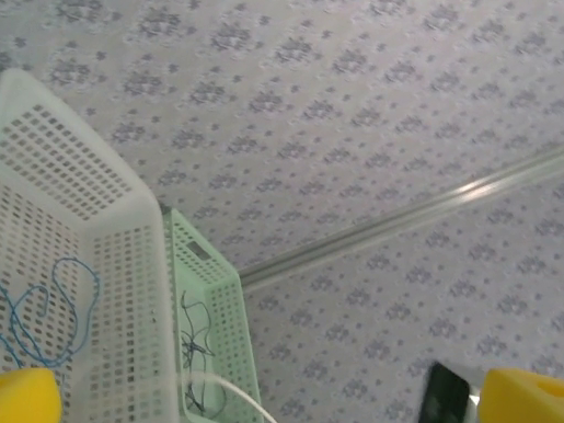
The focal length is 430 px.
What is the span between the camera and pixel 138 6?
48.2 centimetres

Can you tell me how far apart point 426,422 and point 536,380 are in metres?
0.129

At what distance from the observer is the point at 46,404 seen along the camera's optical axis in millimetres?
86

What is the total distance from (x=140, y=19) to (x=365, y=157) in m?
0.440

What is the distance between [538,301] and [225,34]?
2.304 feet

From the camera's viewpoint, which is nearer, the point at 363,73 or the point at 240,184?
the point at 363,73

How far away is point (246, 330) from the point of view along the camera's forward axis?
0.799 m

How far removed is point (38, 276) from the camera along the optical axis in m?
0.460

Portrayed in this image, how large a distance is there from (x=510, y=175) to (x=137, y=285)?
769mm

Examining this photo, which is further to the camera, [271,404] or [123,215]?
[271,404]

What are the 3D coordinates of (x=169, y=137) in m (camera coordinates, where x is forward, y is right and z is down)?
(0.640, -0.169, -0.110)

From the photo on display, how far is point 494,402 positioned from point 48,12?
1.784ft

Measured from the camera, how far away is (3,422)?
7.2 centimetres

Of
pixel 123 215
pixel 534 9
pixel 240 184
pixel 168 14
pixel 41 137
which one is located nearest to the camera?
pixel 41 137

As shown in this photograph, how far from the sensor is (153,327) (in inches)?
19.16

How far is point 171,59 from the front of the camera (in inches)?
21.39

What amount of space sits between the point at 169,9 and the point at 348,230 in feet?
1.976

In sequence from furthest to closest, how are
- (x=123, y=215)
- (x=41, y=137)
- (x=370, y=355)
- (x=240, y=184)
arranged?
(x=370, y=355) → (x=240, y=184) → (x=123, y=215) → (x=41, y=137)

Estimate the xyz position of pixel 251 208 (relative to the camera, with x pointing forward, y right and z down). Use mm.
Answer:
(822, -59, -5)

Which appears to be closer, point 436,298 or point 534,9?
point 534,9

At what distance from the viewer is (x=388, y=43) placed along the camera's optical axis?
0.604m

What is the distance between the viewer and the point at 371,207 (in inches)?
36.07

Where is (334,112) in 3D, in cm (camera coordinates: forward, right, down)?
(67.9, 8.1, -15.3)
